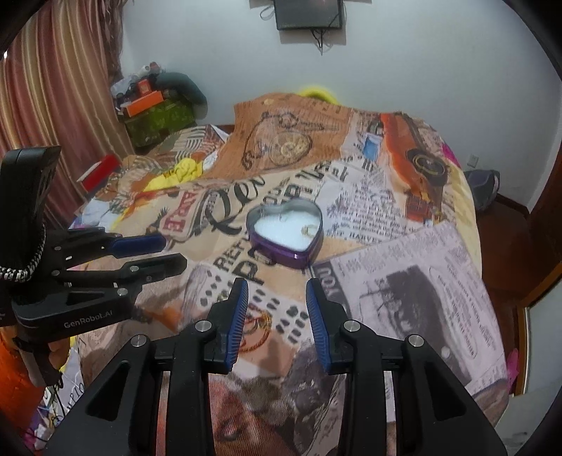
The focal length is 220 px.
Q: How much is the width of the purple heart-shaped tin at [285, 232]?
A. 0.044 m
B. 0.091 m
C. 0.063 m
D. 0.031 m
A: B
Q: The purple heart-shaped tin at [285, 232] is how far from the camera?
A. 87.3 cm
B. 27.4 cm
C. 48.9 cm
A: B
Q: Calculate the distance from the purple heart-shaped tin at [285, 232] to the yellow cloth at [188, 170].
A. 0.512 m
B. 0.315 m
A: A
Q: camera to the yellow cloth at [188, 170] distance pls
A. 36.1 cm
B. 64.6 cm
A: B
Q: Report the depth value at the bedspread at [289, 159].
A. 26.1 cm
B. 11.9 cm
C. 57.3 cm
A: C
